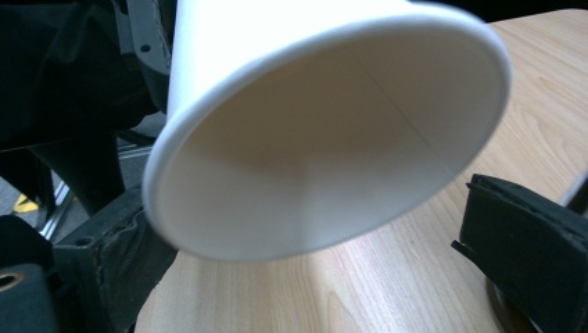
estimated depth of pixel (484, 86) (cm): 6.4
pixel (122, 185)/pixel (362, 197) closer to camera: pixel (362, 197)
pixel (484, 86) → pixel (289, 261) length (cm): 17.7
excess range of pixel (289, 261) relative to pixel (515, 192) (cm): 14.5
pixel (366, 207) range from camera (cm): 10.6
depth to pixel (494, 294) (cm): 17.5
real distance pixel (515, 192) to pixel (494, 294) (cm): 14.3
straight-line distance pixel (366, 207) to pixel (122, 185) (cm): 43.7
